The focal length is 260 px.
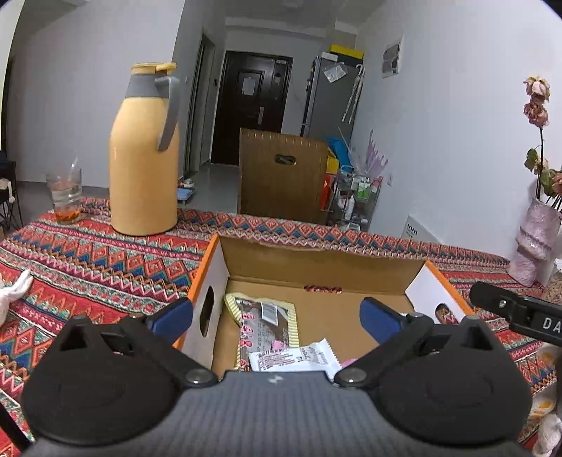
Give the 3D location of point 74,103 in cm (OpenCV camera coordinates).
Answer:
(-225.7, -146.9, 199.3)

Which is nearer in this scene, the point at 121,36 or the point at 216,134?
the point at 121,36

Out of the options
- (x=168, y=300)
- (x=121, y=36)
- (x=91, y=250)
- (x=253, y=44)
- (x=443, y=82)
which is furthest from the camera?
(x=253, y=44)

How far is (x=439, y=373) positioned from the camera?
0.169 ft

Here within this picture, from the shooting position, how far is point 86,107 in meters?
2.042

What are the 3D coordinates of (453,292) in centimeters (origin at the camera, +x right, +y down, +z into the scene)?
(23.8, 7.7, 29.1)

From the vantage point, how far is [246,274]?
36.5cm

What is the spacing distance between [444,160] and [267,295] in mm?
1270

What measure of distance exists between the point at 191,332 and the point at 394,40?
2516 millimetres

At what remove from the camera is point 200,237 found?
0.467m

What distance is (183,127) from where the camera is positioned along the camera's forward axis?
2933 mm

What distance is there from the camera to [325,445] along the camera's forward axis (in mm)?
37

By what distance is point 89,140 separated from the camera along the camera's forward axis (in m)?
2.211

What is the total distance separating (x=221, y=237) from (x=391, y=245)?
0.409 meters

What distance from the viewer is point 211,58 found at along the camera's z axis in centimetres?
313.7

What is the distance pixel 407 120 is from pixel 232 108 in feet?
11.294

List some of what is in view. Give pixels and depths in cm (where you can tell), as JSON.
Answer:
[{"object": "drinking glass", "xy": [65, 193]}, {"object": "open cardboard box", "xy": [316, 260], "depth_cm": 36.0}, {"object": "white packet", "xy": [295, 357], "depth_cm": 21.0}, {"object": "yellow thermos jug", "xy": [144, 158], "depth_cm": 38.1}]

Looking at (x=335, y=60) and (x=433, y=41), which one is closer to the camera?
(x=433, y=41)
